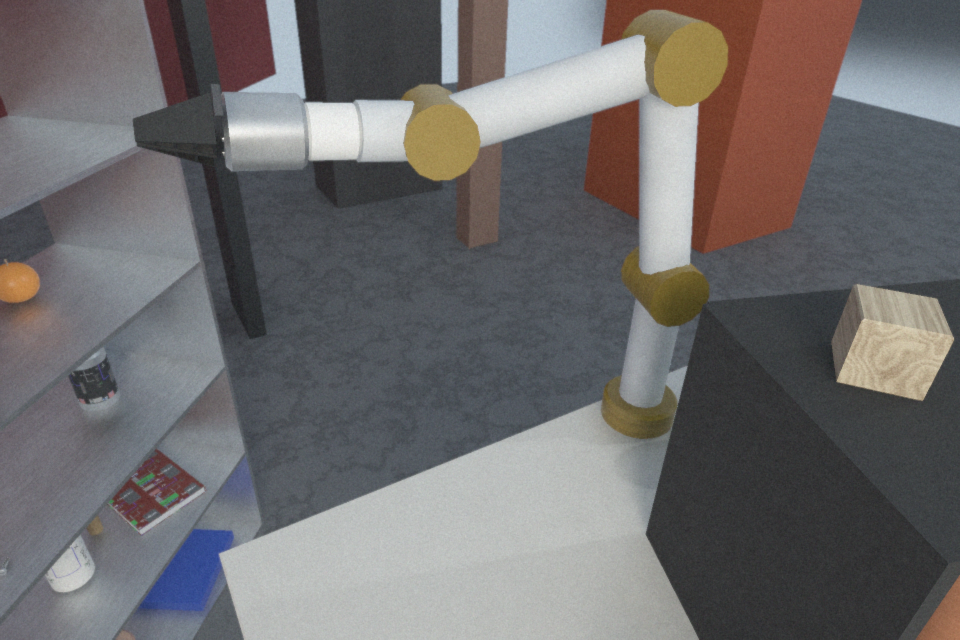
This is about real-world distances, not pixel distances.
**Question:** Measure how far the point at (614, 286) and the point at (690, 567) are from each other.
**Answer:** 191.9 centimetres

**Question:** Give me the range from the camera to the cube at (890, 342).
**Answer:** 38.3 centimetres

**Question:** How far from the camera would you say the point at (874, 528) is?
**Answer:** 33.7 centimetres

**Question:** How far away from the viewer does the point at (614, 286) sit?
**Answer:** 240.3 centimetres

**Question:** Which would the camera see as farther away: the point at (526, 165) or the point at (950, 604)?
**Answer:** The point at (526, 165)

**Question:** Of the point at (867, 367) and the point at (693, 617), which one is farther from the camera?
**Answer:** The point at (693, 617)

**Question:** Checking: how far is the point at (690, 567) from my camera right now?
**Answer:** 54.2 centimetres

